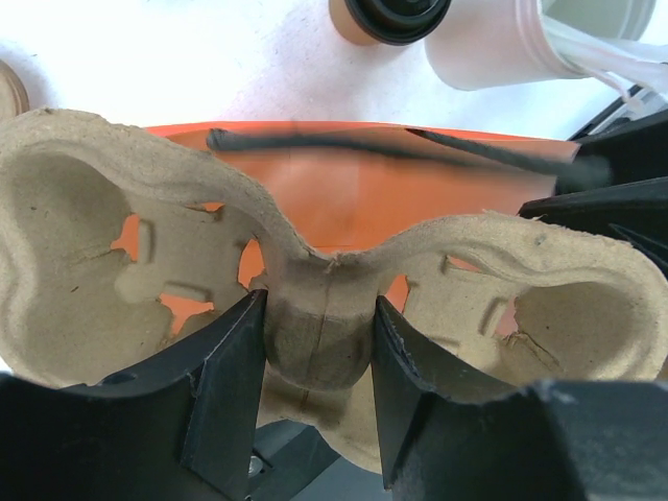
the spot at <314, 86> z-depth (centimeters): 38.9
the spot at <424, 228> camera range (centimeters): 11.2
the spot at <629, 333> depth from viewpoint (centimeters): 12.0
